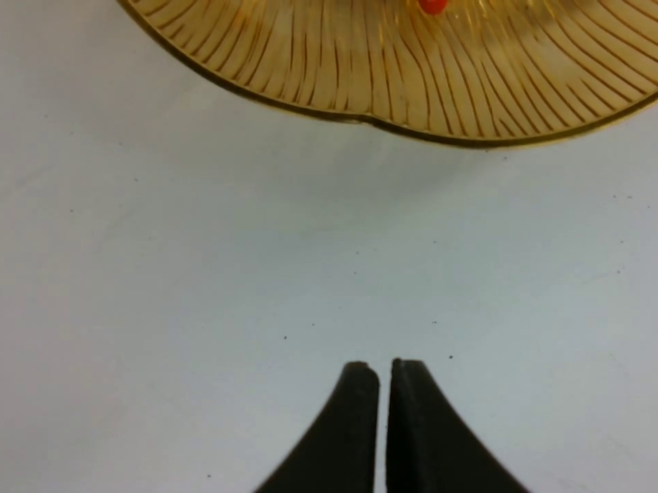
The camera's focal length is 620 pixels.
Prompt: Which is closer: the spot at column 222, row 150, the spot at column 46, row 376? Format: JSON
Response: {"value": "spot at column 222, row 150"}

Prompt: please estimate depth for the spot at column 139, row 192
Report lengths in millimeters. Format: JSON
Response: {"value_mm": 226}

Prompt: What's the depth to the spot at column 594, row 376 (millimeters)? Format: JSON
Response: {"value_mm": 235}

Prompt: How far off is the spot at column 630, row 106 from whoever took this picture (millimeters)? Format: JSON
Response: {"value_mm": 163}

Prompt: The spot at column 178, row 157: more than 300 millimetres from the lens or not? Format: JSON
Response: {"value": false}

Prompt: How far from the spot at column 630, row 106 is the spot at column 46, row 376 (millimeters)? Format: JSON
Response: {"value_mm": 233}

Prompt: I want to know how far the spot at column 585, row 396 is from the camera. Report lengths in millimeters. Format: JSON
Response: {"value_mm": 238}

